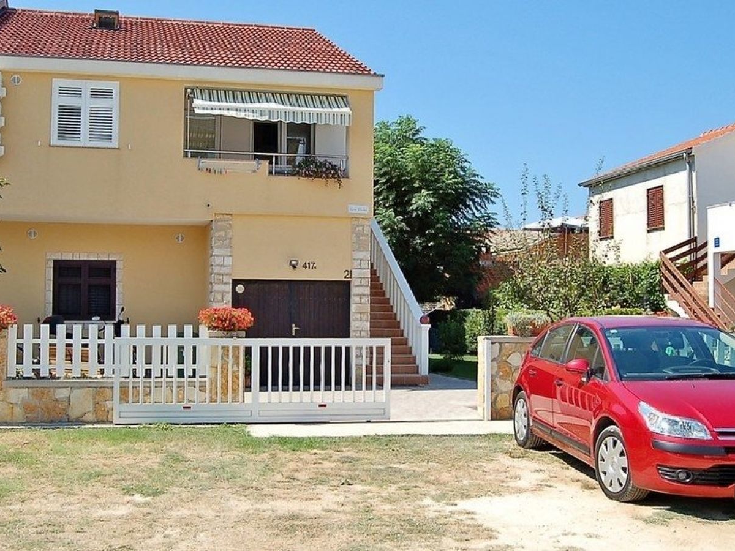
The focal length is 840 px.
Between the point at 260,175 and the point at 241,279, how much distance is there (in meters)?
2.32

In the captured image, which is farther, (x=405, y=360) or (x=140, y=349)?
(x=405, y=360)

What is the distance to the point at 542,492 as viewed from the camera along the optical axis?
8273mm

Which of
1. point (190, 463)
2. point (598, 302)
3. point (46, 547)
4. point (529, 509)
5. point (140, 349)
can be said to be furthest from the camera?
point (598, 302)

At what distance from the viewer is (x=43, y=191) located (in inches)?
696

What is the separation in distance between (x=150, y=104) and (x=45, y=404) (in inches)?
318

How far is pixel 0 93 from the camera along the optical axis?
17.3 metres

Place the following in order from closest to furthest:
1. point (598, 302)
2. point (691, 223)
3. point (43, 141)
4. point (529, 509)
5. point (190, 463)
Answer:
point (529, 509)
point (190, 463)
point (598, 302)
point (43, 141)
point (691, 223)

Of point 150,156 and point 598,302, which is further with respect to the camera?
point 150,156

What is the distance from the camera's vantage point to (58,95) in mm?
17719

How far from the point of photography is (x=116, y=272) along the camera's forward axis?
65.0ft

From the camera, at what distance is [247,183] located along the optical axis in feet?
60.2

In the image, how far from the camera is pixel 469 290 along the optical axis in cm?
3177

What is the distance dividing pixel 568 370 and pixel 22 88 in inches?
539

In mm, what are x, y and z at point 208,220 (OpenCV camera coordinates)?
(-3503, -1222, 18500)

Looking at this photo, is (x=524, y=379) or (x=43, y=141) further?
(x=43, y=141)

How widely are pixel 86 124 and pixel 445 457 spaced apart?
11752 mm

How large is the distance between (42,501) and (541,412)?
18.1 ft

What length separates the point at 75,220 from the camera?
1884 centimetres

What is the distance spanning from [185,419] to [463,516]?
6081mm

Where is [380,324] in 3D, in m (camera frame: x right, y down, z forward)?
(0.31, 1.18, 20.41)

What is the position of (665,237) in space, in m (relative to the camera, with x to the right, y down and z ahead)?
(10.15, -1.28, 28.59)

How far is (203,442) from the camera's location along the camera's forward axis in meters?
10.7
